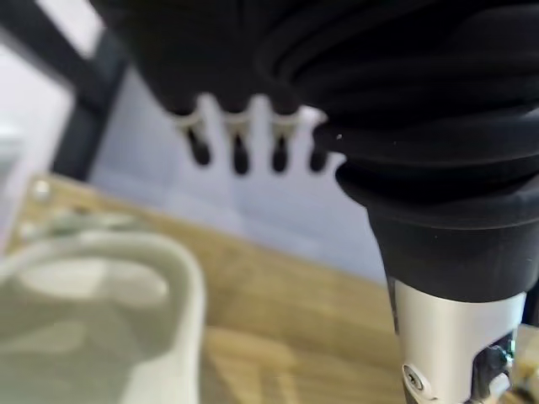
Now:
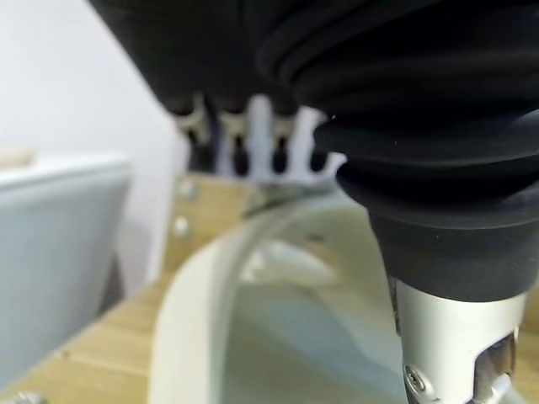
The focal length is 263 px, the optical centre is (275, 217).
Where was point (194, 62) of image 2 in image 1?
on the gripper
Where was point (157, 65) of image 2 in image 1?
on the gripper
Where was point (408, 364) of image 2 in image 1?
on the gripper
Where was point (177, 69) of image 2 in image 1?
on the gripper
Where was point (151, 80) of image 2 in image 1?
on the gripper
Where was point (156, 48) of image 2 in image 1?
on the gripper
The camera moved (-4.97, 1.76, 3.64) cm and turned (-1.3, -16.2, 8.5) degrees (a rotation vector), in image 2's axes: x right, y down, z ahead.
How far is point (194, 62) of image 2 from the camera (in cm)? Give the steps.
Same point in image 1: it moves with the camera, so can't triangulate
Depth by eye ≈ 8.0 cm
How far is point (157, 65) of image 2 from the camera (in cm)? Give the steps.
Same point in image 1: it moves with the camera, so can't triangulate
Depth by eye ≈ 8.3 cm
